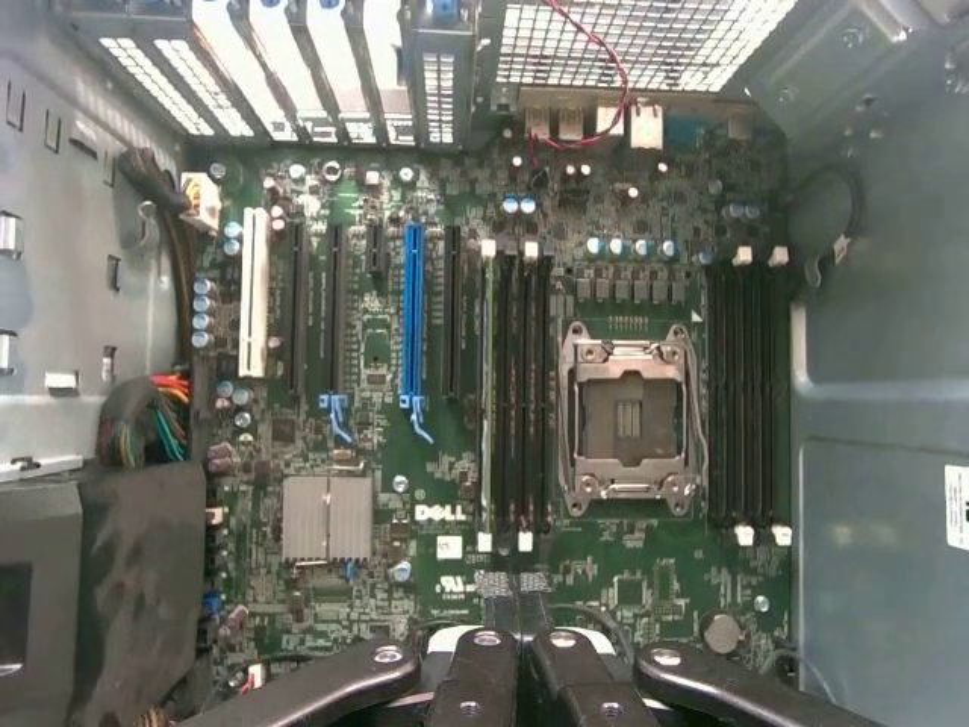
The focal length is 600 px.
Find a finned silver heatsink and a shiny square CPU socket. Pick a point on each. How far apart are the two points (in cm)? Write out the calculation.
Finned silver heatsink: pixel (327, 520), depth ≈ 30.3 cm
Shiny square CPU socket: pixel (629, 417), depth ≈ 32.0 cm
Difference across the image ≈ 16.6 cm
Depth difference = 32.0 - 30.3 = 1.7 cm
Straight-line distance = √(difference across the image² + depth difference²) = √(16.6² + 1.7²) = 16.7 cm
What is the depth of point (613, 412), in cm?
32.0
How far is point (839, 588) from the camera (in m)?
0.287
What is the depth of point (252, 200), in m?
0.317
